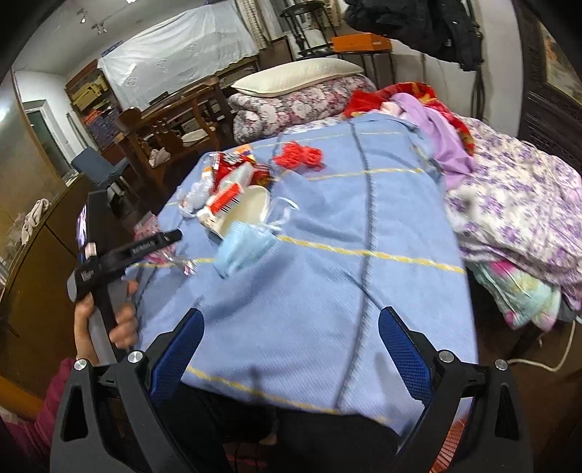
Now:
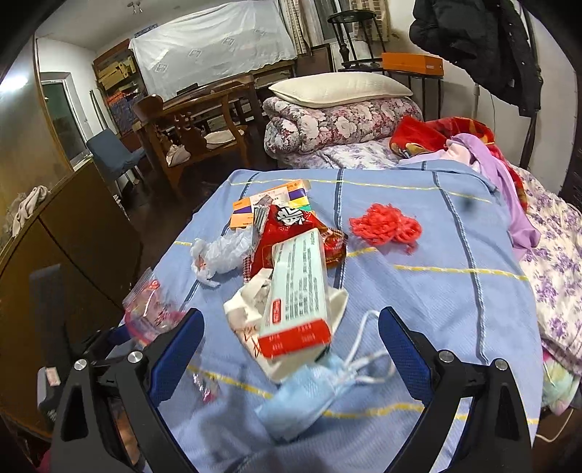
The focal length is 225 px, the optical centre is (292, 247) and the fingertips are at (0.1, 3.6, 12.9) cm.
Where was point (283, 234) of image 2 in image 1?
[229, 170]
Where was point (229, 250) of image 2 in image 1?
[201, 188]
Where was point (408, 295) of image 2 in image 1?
[312, 190]
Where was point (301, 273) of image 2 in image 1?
[236, 183]
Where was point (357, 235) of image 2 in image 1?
[277, 164]
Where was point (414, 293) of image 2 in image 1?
[318, 189]
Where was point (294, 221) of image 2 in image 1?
[235, 161]
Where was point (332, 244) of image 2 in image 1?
[261, 172]
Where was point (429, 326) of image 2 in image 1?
[327, 203]
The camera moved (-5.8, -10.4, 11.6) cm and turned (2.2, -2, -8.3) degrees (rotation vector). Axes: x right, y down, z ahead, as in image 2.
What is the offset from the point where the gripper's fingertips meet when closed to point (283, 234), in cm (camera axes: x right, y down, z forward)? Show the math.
Same point in image 1: (229, 170)
Lens distortion: too large to triangulate
Depth ~ 19.8 cm
Right of the camera = (x - centre x) * depth / focal length = (283 - 292) * 19.8 / 225 = -0.8 cm
Down from the camera = (y - centre y) * depth / focal length = (234 - 247) * 19.8 / 225 = -1.1 cm
From the fingertips = (right, down, depth) - fingertips = (-0.8, -1.1, 19.8) - (0.1, 3.6, 12.9) = (-0.9, -4.7, 6.9) cm
If I closed now, would that point be between the fingertips? no
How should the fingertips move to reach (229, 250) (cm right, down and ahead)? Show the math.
Same point in image 1: (201, 188)
Lens distortion: too large to triangulate
Depth ~ 22.6 cm
Right of the camera ~ -6.5 cm
Down from the camera ~ 0.3 cm
From the fingertips = (right, down, depth) - fingertips = (-6.5, 0.3, 22.6) - (0.1, 3.6, 12.9) = (-6.6, -3.3, 9.7) cm
If I closed now, would that point be between the fingertips? no
